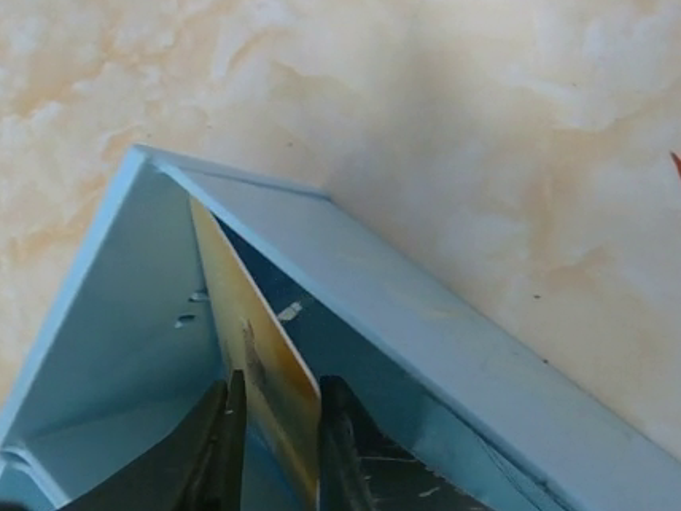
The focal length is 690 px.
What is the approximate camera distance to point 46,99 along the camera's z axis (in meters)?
0.241

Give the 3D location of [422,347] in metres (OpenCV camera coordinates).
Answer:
(0.015, 0.017, 0.129)

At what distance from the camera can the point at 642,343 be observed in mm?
157

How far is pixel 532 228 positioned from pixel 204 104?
0.104 metres

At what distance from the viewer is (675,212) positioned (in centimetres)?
15.4

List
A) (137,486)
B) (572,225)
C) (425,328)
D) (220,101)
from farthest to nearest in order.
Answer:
1. (220,101)
2. (572,225)
3. (425,328)
4. (137,486)

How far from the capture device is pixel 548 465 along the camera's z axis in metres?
0.114

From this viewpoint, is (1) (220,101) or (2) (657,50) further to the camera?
(1) (220,101)

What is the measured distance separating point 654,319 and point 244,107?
0.400 feet

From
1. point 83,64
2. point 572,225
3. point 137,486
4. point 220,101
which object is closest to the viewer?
point 137,486

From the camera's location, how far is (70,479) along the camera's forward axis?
0.148m

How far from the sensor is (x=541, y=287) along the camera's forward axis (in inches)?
6.55

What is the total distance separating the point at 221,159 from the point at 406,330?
0.099 metres

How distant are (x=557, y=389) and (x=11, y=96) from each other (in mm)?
214

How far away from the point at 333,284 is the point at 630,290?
70mm

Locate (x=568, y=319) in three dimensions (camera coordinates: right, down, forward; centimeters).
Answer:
(5.2, 1.5, 16.4)

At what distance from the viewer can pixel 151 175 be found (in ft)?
0.449

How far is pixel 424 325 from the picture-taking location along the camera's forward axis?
14.1cm

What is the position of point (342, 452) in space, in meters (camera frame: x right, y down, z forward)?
(0.000, 0.029, 0.099)

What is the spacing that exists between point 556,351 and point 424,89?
0.235 ft

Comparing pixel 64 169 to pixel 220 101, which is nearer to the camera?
pixel 220 101

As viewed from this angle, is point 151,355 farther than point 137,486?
Yes

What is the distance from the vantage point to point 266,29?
19.9cm
